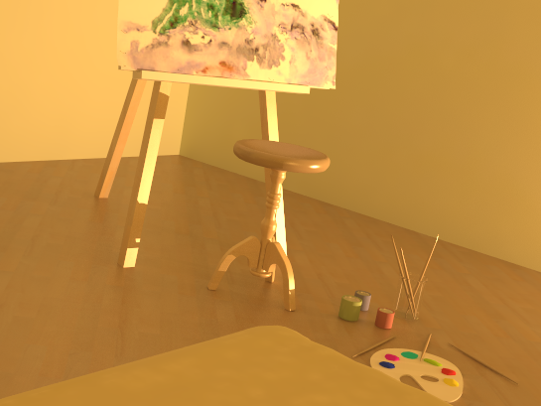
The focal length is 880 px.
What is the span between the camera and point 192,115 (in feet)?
18.6

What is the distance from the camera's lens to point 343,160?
16.4 ft

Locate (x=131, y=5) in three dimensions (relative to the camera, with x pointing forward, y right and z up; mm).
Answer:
(3158, -503, 716)

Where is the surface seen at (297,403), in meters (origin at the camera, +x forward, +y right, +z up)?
(1.44, 0.04, -0.33)

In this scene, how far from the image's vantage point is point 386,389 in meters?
1.56

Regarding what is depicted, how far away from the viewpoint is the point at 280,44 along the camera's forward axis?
3588 mm

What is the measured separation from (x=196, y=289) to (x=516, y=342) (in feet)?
3.85

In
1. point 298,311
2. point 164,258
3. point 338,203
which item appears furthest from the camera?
point 338,203

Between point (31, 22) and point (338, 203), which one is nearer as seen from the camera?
point (31, 22)

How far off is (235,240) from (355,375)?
2381 millimetres

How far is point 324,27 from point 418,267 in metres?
1.17

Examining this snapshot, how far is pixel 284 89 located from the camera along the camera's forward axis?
3.60 meters

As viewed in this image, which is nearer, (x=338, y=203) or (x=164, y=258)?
(x=164, y=258)

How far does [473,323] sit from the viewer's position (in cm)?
341

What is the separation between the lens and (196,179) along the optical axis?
16.7 ft

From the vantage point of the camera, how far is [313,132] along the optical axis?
5.11 meters

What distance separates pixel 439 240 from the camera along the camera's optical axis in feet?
15.2

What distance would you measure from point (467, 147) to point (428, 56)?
0.52 meters

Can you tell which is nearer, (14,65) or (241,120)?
(14,65)

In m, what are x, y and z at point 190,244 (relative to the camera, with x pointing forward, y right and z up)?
(3.76, -0.35, -0.18)

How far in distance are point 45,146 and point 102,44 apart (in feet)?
2.24

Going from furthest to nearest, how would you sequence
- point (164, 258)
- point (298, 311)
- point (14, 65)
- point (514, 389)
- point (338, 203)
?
point (338, 203) → point (14, 65) → point (164, 258) → point (298, 311) → point (514, 389)

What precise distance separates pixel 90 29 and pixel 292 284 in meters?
2.41
